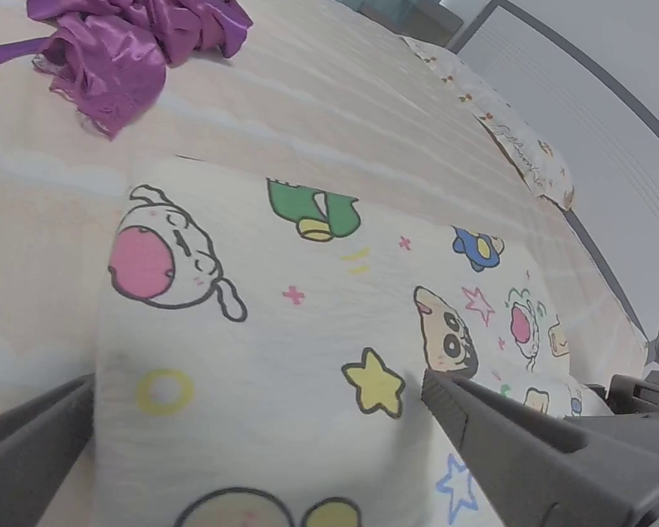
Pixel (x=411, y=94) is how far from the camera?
Approximately 550 mm.
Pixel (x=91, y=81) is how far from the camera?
Approximately 116 mm.
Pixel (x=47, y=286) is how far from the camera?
Approximately 82 mm.
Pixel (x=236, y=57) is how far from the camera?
Approximately 242 mm.
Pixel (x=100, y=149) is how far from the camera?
Approximately 118 mm.
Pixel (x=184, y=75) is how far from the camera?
Approximately 185 mm.
